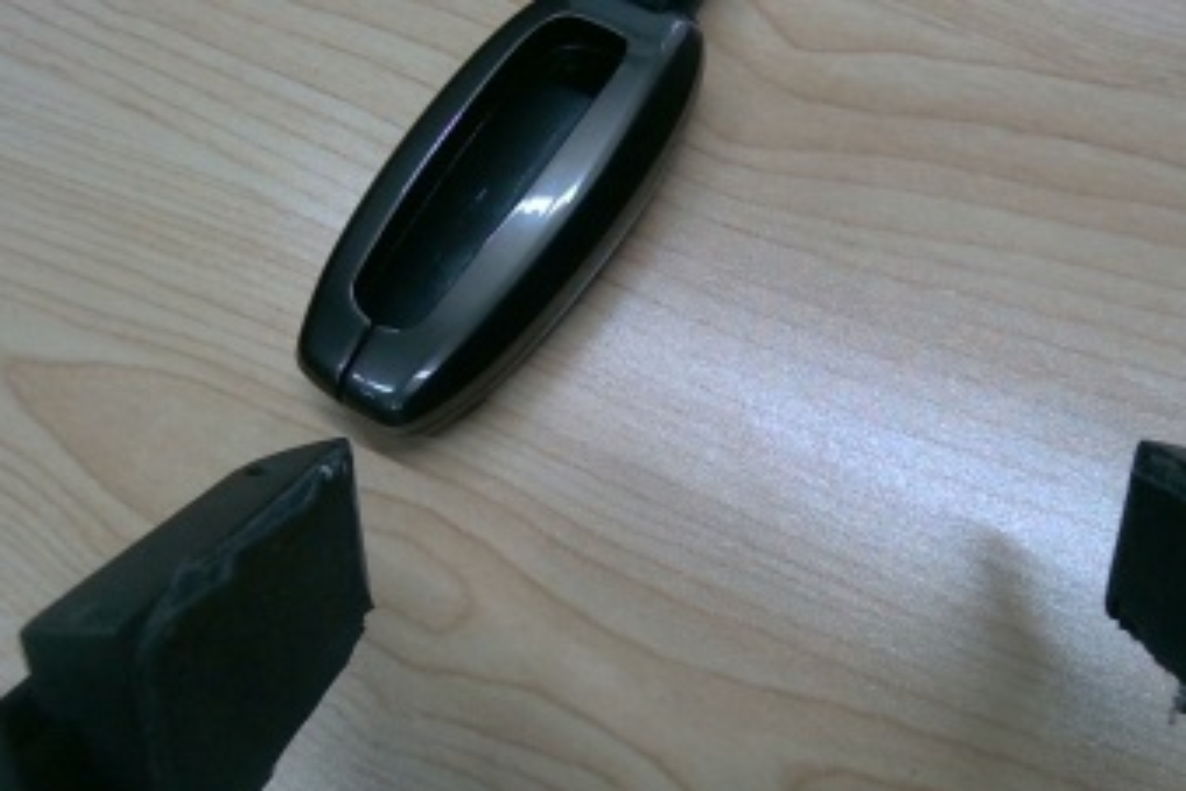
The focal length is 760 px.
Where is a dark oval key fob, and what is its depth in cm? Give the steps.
Position in the image: (502, 204)
Endpoints: (415, 129), (599, 263)
Apparent size = sqrt((599 - 415)^2 + (263 - 129)^2) = 228 px
Real size ≈ 3.8 cm
Depth = focal length * real size / apparent size = 760 * 3.8 / 228 = 12.7 cm
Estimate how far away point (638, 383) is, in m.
0.128
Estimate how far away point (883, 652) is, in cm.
11.2
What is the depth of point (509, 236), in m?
0.118
